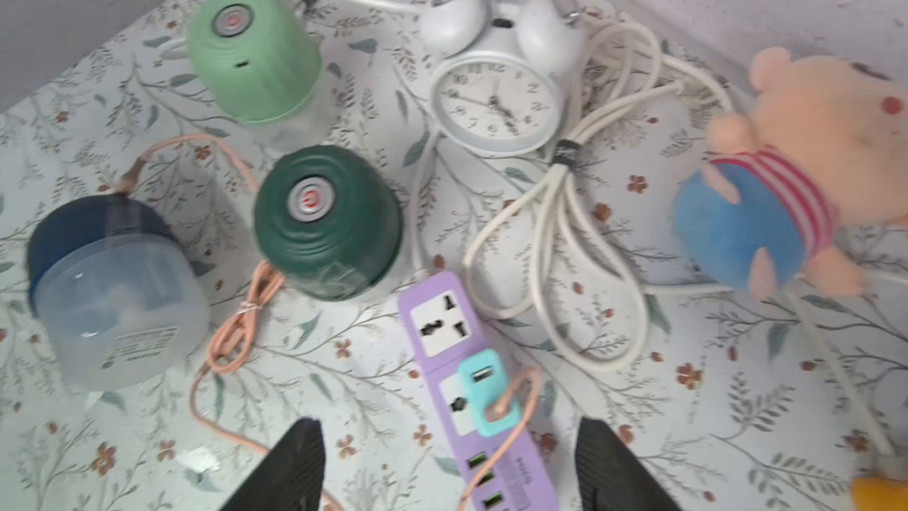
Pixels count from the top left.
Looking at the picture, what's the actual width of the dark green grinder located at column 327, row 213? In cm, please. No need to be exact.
8 cm.
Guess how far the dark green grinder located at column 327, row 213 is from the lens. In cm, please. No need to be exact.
23 cm.
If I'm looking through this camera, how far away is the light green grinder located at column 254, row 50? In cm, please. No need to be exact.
28 cm.
